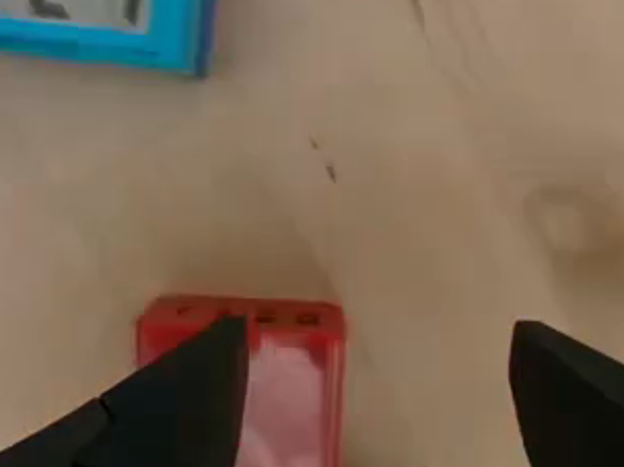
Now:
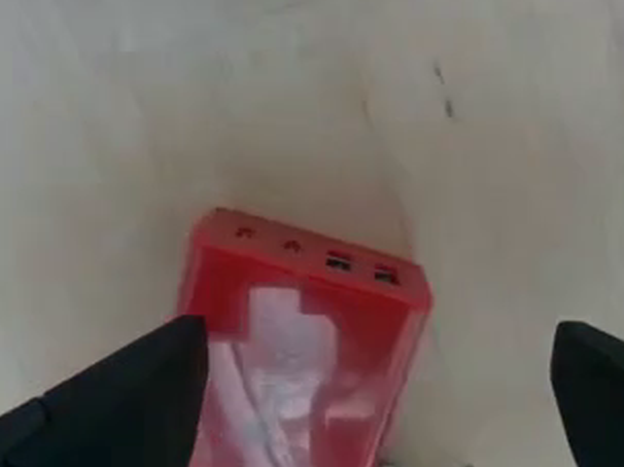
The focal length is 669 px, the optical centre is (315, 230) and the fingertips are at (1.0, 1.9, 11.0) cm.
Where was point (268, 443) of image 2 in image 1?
out of view
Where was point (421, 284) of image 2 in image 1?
[339, 321]
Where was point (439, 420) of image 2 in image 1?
[386, 433]
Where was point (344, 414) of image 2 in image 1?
[300, 447]
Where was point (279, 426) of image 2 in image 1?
out of view
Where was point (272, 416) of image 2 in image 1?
[245, 459]
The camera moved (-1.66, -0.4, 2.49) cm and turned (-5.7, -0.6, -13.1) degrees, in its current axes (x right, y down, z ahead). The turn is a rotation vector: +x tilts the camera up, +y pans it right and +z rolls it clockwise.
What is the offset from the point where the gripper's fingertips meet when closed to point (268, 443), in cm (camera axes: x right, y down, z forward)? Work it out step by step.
Same point in image 1: out of view, so can't triangulate
Depth by eye ≈ 12.3 cm
Right of the camera = (x − centre x) × depth / focal length = (268 − 315) × 12.3 / 669 = -0.9 cm
Down from the camera = (y − centre y) × depth / focal length = (443 − 230) × 12.3 / 669 = 3.9 cm
From the fingertips = (right, down, depth) − fingertips = (-0.9, 3.9, 12.3) − (1.0, 1.9, 11.0) = (-1.9, 2.0, 1.3) cm
Between the fingers? no
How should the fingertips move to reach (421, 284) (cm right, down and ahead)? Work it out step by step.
Same point in image 1: (339, 321)
Lens distortion: small
Without the rotation = (339, 321) rotated by (5.7, 0.6, 13.1) degrees = (332, 258)
Shift in x = 332 − 421 = -89 px
Pixels from centre = 332 − 315 = 17 px
Depth = (focal length × move right − pixels from centre × move ahead) / shift = (669 × (-1.66) − 17 × 2.49) / (-89) = (-1110.54 − 42.33) / (-89) = -1152.87 / (-89) = 13.0 cm
Right of the camera = (x − centre x) × depth / focal length = (421 − 315) × 13.0 / 669 = 2.1 cm
Down from the camera = (y − centre y) × depth / focal length = (284 − 230) × 13.0 / 669 = 1.0 cm
From the fingertips = (right, down, depth) − fingertips = (2.1, 1.0, 13.0) − (1.0, 1.9, 11.0) = (1.1, -0.9, 2.0) cm
Between the fingers? no
